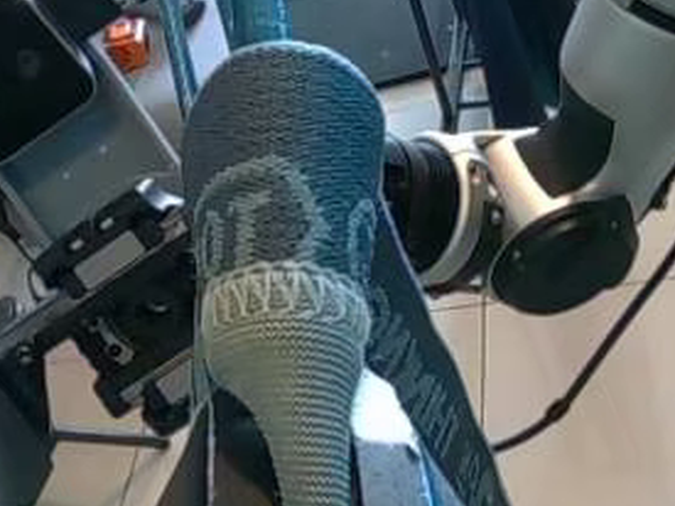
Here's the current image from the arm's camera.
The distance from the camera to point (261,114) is 99 millimeters.
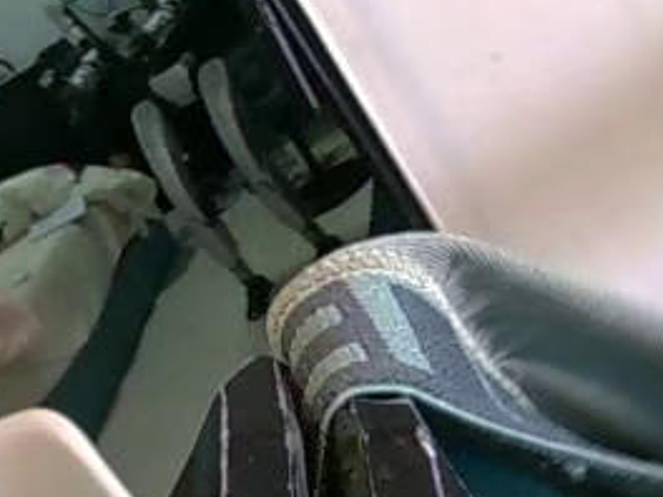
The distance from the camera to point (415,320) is 108 millimeters.
